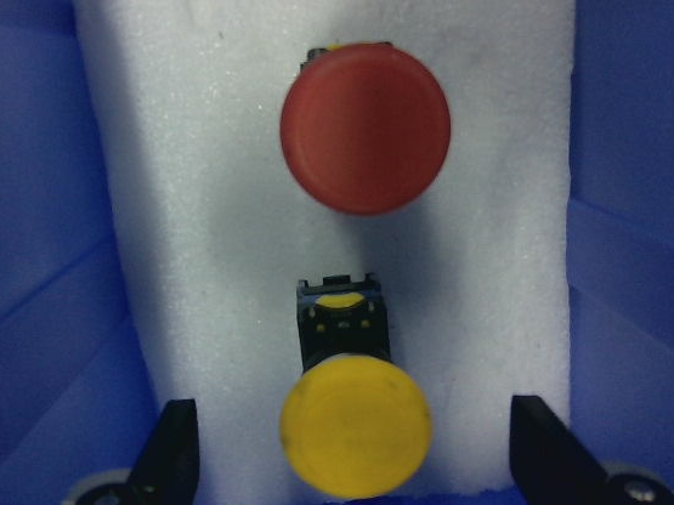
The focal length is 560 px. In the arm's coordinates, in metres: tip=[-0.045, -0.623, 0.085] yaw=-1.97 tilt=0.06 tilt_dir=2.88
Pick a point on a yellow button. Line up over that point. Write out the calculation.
Yellow button: pixel (354, 426)
Spot straight below the gripper: (350, 417)
Gap right in the image: about -0.001 m
Gap up in the image: about 0.009 m
Image right, in the arm's axes = (cos(yaw), sin(yaw)) = (cos(-1.97), sin(-1.97)) = (-0.389, -0.921)
Image up, in the arm's axes = (-sin(yaw), cos(yaw)) = (0.921, -0.389)
Move = gap right * image right + gap up * image up = -0.001 * (-0.389, -0.921) + 0.009 * (0.921, -0.389) = (0.009, -0.003) m
Goal = tip + move = (-0.045, -0.623) + (0.009, -0.003) = (-0.036, -0.626) m
Length of the move = sqrt(0.009^2 + (-0.003)^2) = 0.009 m
Already lined up (within 0.02 m)? 0.009 < 0.02, so yes
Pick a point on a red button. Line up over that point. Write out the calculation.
Red button: pixel (363, 143)
Spot straight below the gripper: (350, 417)
Gap right in the image: about 0.002 m
Gap up in the image: about 0.078 m
Image right, in the arm's axes = (cos(yaw), sin(yaw)) = (cos(-1.97), sin(-1.97)) = (-0.389, -0.921)
Image up, in the arm's axes = (-sin(yaw), cos(yaw)) = (0.921, -0.389)
Move = gap right * image right + gap up * image up = 0.002 * (-0.389, -0.921) + 0.078 * (0.921, -0.389) = (0.071, -0.032) m
Goal = tip + move = (-0.045, -0.623) + (0.071, -0.032) = (0.026, -0.655) m
Length of the move = sqrt(0.071^2 + (-0.032)^2) = 0.078 m
Already lined up (within 0.02 m)? 0.078 >= 0.02, so no
